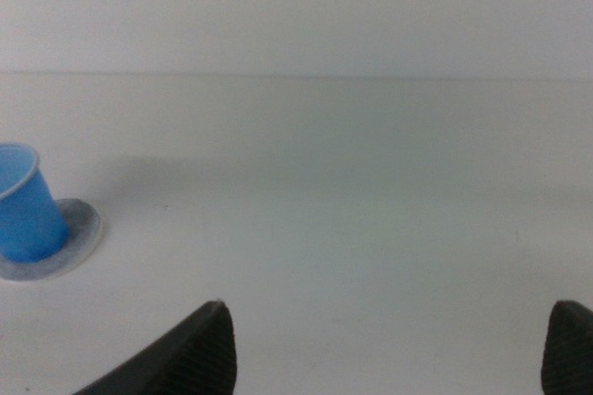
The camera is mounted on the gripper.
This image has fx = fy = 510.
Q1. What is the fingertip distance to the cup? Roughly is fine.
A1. 37 cm.

